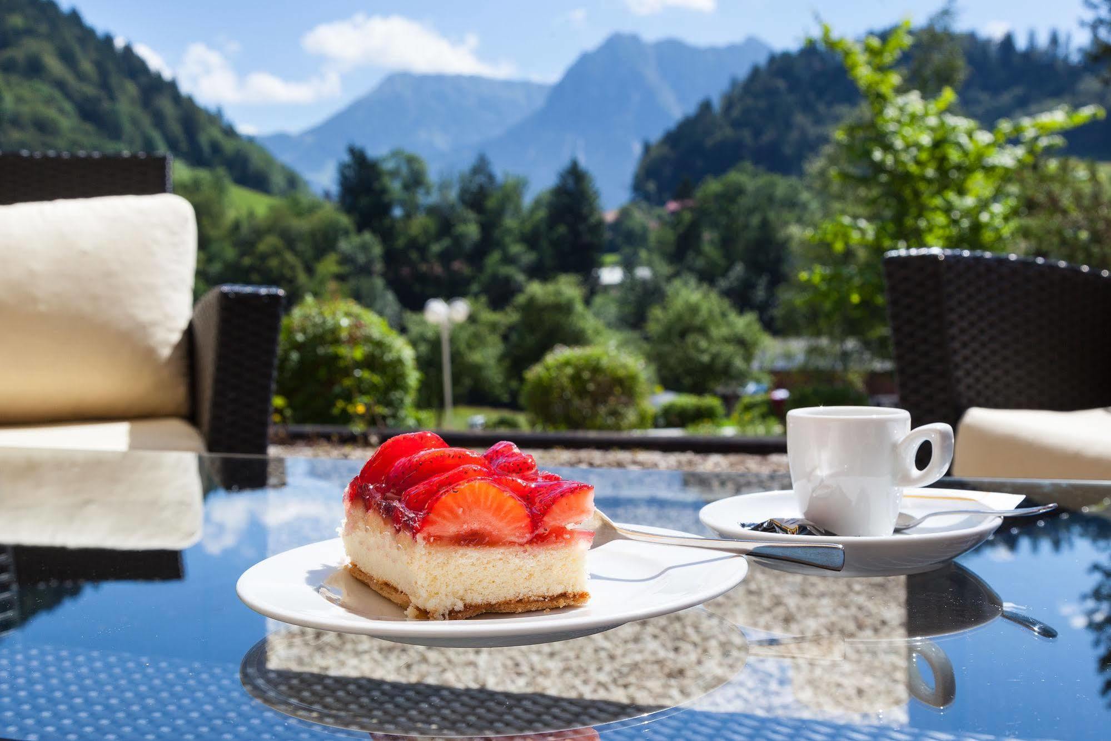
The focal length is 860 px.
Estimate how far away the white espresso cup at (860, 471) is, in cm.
70.5
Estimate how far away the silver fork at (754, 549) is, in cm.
56.7
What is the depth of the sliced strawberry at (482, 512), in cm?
52.7
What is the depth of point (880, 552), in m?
0.664
